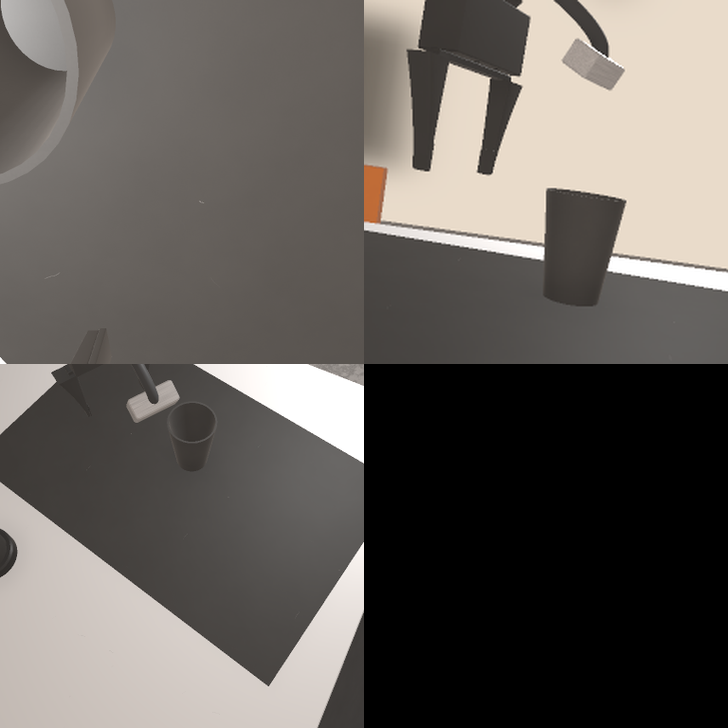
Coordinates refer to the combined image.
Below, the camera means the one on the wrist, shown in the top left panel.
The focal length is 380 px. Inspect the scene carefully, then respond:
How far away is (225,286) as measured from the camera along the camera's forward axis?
0.877 feet

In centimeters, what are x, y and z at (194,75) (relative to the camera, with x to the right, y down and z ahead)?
(0.7, -5.6, 20.4)

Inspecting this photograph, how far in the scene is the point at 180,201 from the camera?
238 millimetres

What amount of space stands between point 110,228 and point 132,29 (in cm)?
12.1

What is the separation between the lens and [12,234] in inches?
10.09

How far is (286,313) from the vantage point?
0.276m

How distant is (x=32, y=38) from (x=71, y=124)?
46 mm

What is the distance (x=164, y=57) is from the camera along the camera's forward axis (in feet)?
0.660

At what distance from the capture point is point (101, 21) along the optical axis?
14.6 cm

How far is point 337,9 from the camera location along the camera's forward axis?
0.186 metres

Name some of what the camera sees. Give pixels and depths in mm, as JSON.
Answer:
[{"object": "cup", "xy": [28, 59], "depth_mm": 200}]

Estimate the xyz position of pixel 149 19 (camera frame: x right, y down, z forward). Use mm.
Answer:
(-16, -79, 194)

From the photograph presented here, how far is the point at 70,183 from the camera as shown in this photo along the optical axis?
23.7 centimetres
